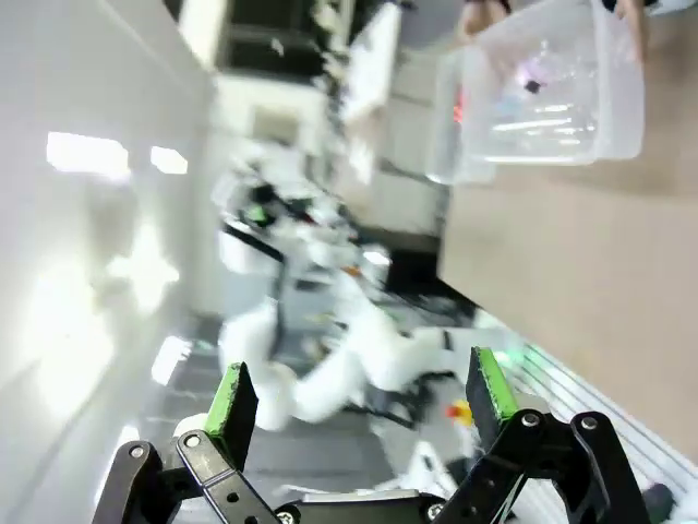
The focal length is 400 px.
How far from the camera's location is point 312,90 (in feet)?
16.50

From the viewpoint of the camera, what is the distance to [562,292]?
2.059ft

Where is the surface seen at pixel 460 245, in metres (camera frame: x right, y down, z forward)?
(0.297, -0.066, 1.029)

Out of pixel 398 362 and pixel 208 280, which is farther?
pixel 208 280

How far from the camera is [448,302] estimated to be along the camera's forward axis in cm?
252.4

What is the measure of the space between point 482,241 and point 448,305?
1.68 meters

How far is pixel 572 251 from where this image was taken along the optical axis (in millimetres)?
609

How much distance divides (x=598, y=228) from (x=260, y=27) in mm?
5581

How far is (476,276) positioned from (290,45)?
5.16m

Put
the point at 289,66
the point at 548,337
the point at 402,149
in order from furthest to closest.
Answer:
the point at 289,66, the point at 402,149, the point at 548,337

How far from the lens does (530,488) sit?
2.601ft

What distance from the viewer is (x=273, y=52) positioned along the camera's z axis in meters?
4.87

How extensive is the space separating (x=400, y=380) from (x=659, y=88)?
78.4 cm

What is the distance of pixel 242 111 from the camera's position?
4988mm

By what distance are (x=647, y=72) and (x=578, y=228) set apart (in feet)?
0.96

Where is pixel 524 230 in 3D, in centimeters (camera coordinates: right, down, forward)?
(35.6, -7.9, 75.4)

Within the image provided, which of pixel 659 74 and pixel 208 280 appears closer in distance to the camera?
pixel 659 74

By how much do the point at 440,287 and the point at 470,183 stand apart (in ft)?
4.09

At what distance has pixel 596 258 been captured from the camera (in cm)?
54.9

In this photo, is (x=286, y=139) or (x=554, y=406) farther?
(x=286, y=139)

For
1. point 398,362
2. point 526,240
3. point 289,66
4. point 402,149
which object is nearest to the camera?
point 526,240

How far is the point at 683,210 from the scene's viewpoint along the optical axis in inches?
15.00

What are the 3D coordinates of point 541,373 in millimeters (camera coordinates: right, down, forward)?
(459, 248, 850)
